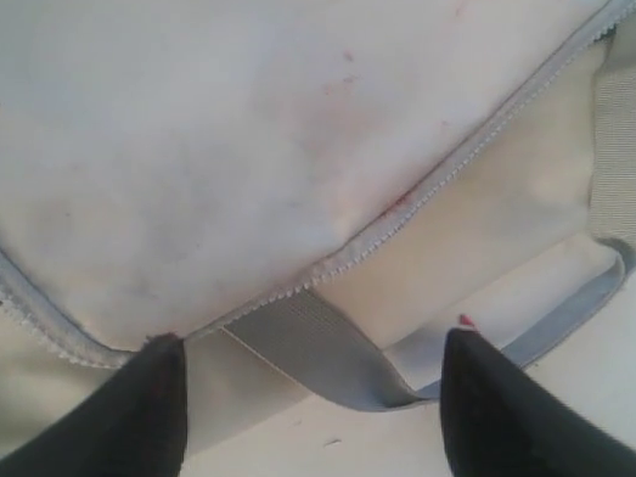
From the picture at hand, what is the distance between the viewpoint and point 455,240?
0.280m

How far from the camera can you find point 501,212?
28.4cm

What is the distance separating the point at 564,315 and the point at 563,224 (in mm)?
45

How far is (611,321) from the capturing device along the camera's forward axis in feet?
1.026

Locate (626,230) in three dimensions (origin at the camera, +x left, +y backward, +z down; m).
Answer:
(-0.149, -0.295, -0.004)

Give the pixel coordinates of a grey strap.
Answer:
(318, 353)

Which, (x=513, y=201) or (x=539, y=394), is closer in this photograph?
(x=539, y=394)

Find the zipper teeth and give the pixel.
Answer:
(322, 278)

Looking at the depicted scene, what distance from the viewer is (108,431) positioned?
81 millimetres

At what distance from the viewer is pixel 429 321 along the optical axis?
281 millimetres

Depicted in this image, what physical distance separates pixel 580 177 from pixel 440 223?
0.074 meters

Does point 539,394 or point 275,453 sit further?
point 275,453

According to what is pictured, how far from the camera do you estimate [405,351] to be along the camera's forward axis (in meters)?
0.275

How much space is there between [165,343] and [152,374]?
1.1 cm

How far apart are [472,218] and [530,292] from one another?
0.052m

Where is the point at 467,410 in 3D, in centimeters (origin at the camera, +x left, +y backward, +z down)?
(-2.6, -10.7, 3.0)

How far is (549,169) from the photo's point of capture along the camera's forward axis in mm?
287

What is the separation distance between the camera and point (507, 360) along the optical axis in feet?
0.334
